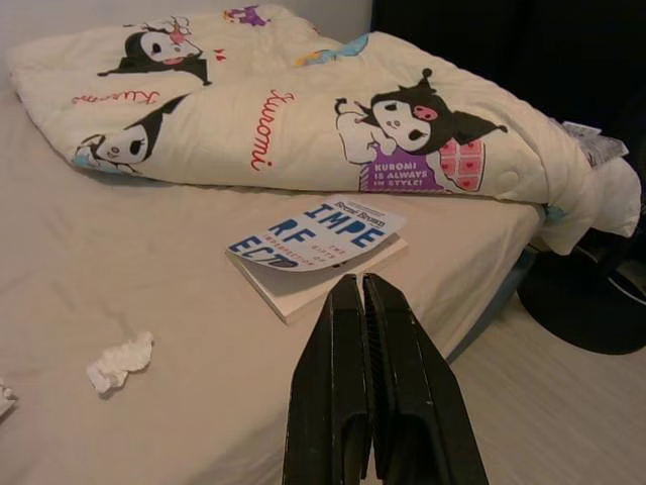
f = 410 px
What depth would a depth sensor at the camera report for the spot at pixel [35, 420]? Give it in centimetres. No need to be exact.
approx. 38 centimeters
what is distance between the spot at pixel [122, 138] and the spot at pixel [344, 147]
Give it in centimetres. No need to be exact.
approx. 33 centimeters
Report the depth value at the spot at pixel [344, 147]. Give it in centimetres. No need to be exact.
approx. 62 centimeters
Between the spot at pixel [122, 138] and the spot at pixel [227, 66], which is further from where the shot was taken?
the spot at pixel [227, 66]
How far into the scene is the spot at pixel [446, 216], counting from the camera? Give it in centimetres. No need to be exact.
approx. 62 centimeters
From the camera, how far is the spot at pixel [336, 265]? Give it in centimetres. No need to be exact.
approx. 52 centimeters
